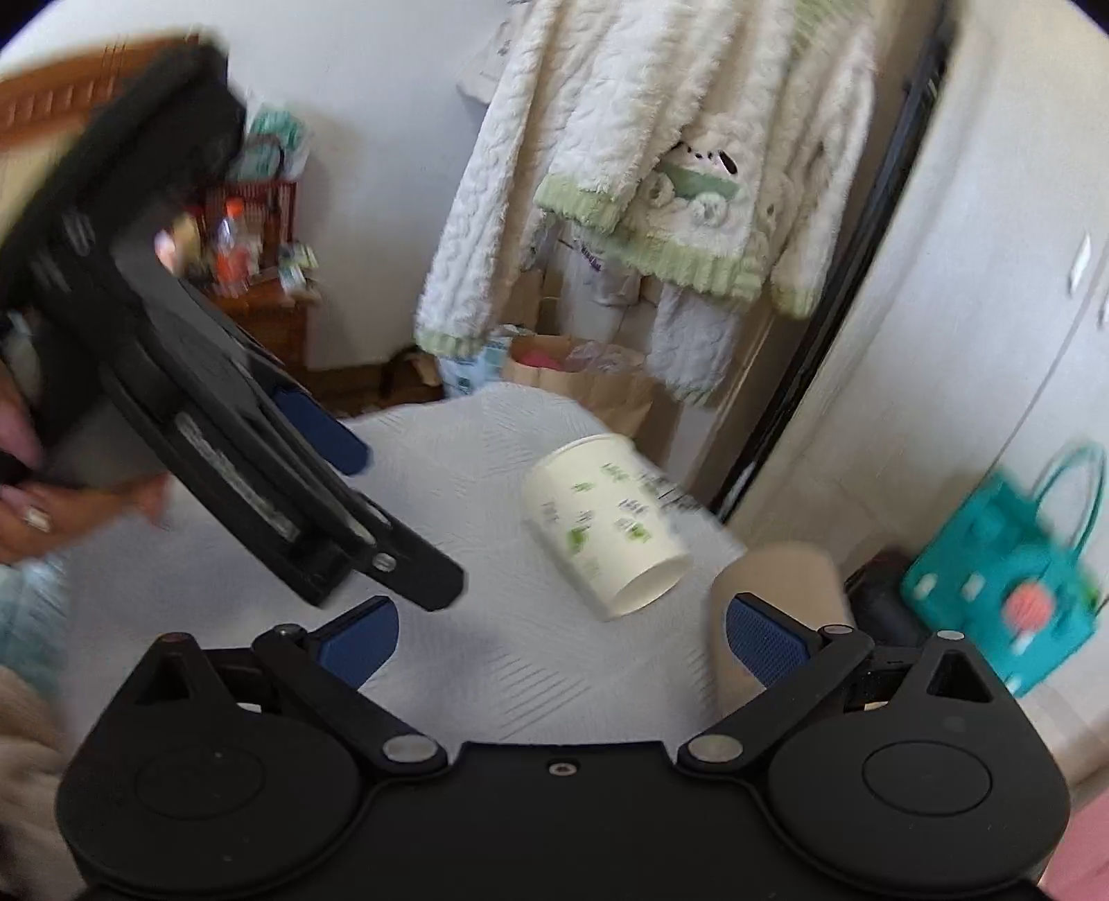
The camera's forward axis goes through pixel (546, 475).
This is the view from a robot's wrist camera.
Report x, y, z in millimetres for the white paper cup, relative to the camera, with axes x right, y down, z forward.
15, 8, 251
